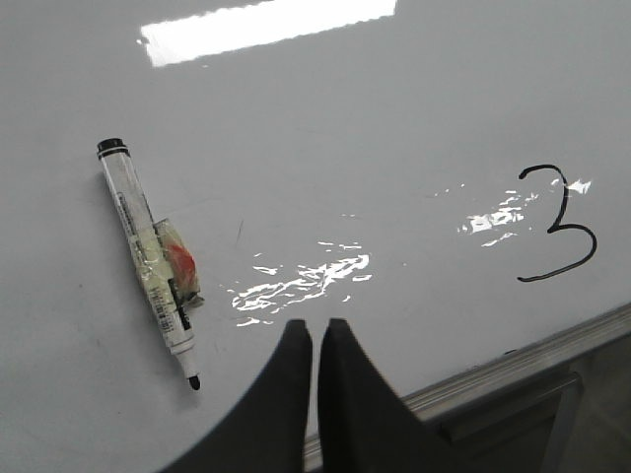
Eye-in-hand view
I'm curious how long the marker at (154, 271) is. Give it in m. About 0.137 m
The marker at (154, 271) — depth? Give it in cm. About 25.2 cm
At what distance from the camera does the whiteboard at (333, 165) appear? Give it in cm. About 30.8 cm
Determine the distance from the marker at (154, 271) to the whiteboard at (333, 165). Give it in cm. About 12.6 cm
